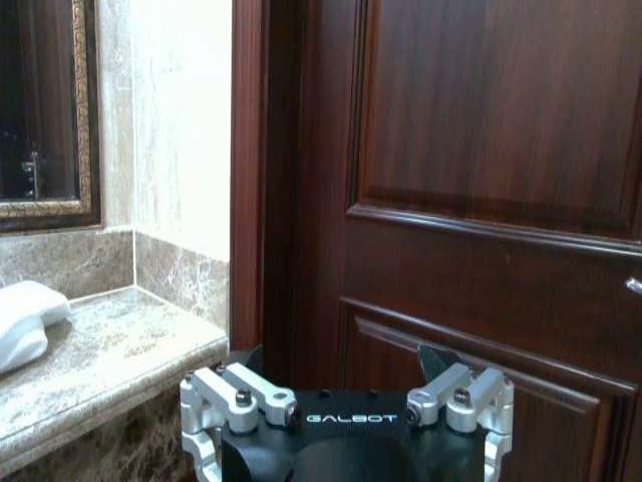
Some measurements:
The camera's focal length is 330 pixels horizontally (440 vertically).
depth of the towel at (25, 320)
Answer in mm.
484 mm
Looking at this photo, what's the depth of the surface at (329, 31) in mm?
617 mm
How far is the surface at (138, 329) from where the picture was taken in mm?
651 mm
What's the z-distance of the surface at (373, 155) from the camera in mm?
591 mm
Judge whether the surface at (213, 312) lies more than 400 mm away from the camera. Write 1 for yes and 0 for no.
1
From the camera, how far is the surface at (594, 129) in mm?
424 mm
